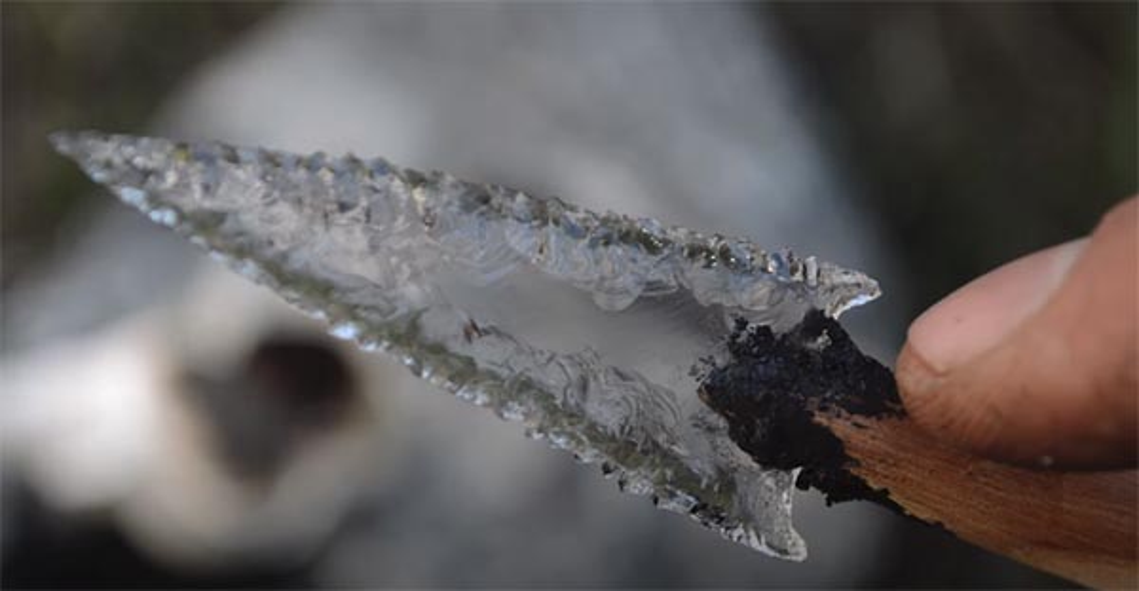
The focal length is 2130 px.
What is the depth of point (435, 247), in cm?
14.7
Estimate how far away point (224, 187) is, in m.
0.14
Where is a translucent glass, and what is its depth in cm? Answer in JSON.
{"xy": [507, 303], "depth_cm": 15.1}
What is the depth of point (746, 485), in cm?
15.6
